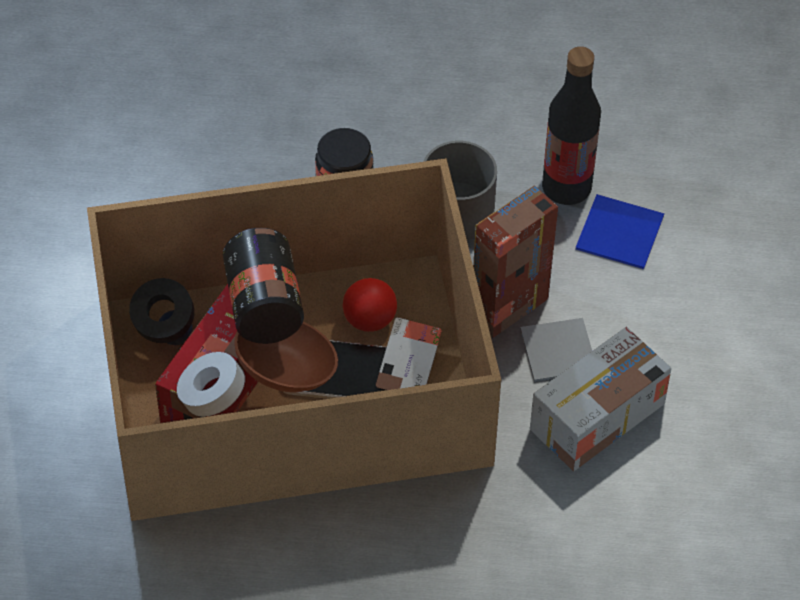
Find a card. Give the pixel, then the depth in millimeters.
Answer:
[408, 355], 2659 millimeters

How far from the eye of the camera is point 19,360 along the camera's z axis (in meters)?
2.678

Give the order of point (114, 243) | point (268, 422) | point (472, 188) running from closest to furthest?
point (268, 422) → point (114, 243) → point (472, 188)

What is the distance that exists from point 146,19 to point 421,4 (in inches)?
13.64

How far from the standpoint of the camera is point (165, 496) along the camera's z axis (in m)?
2.531

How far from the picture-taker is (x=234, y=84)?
2.919 meters

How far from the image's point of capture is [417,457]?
8.398ft

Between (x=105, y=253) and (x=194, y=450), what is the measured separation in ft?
0.984

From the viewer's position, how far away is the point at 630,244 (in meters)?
2.777

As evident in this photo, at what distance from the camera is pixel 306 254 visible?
8.923 ft

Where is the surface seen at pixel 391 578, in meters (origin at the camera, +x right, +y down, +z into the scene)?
(-0.009, 0.296, 2.521)

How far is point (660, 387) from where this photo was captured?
8.564 ft

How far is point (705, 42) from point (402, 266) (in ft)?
1.699

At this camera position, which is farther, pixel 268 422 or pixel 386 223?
pixel 386 223

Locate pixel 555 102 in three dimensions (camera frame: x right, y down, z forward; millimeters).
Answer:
(177, -225, 2705)

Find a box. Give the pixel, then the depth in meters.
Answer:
[599,398], 2.569 meters

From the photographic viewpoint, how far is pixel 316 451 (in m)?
2.513

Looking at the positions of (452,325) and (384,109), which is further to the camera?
(384,109)

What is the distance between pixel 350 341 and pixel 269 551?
0.284 m
